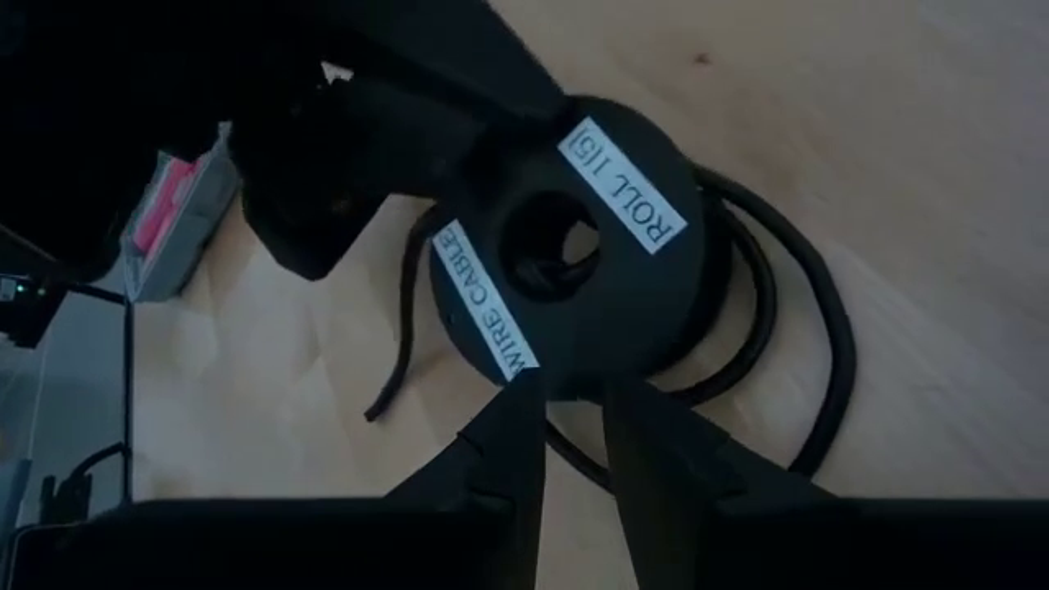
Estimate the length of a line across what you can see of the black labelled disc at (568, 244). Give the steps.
Actual size ≈ 6.1 cm
Endpoints: (510, 155), (651, 372)
Size in pixels = √((651 − 510)² + (372 − 155)²) = 259 px
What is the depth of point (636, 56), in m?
0.17
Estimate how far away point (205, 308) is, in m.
0.34
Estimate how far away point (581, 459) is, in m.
0.14
